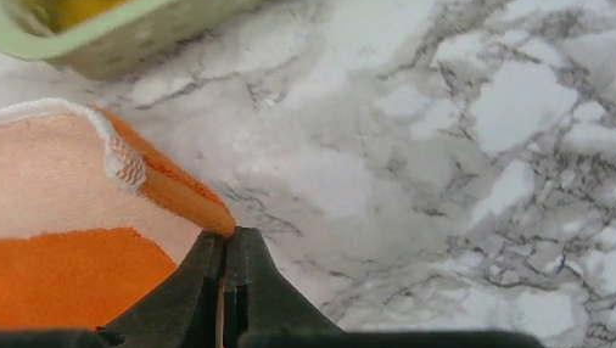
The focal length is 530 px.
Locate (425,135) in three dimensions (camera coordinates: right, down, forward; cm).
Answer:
(5.5, -1.8, 25.8)

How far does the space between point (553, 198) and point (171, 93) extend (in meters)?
0.192

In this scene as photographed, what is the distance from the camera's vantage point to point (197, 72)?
23.4 cm

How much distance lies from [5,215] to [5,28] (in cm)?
9.9

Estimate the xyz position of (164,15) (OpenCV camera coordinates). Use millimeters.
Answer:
(-50, -55, 179)

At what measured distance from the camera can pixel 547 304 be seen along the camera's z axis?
269 mm

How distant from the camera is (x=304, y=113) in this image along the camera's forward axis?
9.63 inches

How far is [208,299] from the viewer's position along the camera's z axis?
3.69 inches

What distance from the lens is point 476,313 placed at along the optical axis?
0.855ft

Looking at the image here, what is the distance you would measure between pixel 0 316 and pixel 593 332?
278 millimetres

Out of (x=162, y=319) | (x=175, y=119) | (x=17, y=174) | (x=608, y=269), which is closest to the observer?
(x=162, y=319)

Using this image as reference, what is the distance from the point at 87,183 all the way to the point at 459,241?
172 mm

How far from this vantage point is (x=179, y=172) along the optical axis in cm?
22.5

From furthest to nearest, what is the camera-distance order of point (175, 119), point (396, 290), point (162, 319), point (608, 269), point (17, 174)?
point (608, 269)
point (396, 290)
point (175, 119)
point (17, 174)
point (162, 319)

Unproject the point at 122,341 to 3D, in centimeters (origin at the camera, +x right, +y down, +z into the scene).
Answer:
(-2.6, 2.3, 7.0)

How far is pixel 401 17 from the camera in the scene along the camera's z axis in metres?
0.257

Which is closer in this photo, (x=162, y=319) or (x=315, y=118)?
(x=162, y=319)

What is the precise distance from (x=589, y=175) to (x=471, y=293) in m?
0.085

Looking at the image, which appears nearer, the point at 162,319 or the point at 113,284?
the point at 162,319

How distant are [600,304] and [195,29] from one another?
23.7 centimetres

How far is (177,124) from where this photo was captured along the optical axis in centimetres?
23.1

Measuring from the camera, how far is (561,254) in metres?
0.272

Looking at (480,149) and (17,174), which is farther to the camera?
(480,149)
